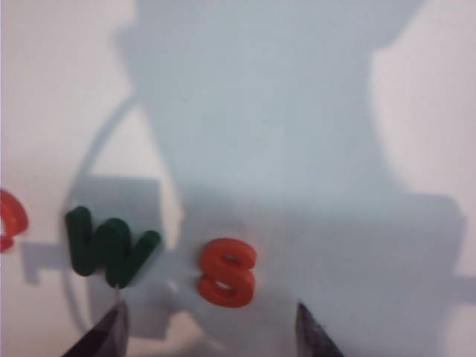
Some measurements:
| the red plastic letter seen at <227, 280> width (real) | 0.018 m. |
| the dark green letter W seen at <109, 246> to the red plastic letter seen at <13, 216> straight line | 0.038 m. |
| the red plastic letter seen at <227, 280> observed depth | 0.119 m. |
